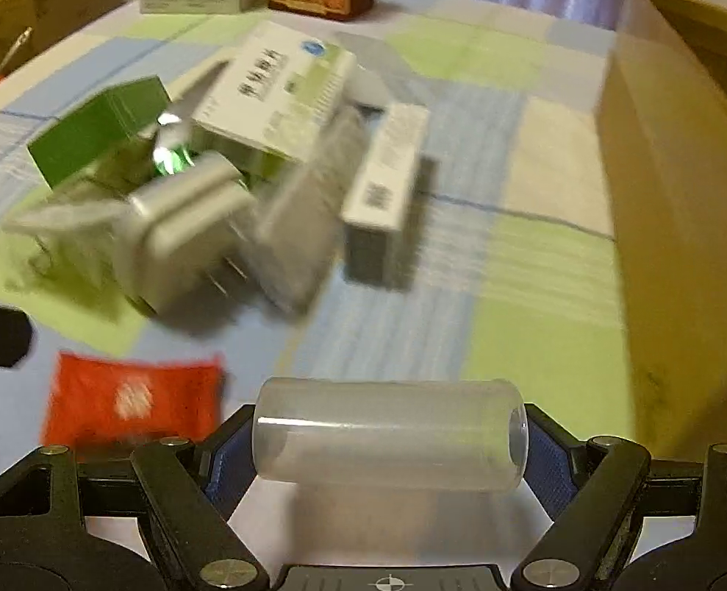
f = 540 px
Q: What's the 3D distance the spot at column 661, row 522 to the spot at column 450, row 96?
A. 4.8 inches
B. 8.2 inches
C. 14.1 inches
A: C. 14.1 inches
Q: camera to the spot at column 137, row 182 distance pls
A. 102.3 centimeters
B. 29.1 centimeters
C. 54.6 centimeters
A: B. 29.1 centimeters
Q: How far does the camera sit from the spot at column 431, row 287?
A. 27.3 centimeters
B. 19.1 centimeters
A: A. 27.3 centimeters
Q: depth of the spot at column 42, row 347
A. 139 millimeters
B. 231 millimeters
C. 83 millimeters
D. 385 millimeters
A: B. 231 millimeters
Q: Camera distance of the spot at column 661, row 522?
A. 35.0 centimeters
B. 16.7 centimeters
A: B. 16.7 centimeters
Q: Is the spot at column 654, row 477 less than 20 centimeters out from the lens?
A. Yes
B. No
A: A. Yes
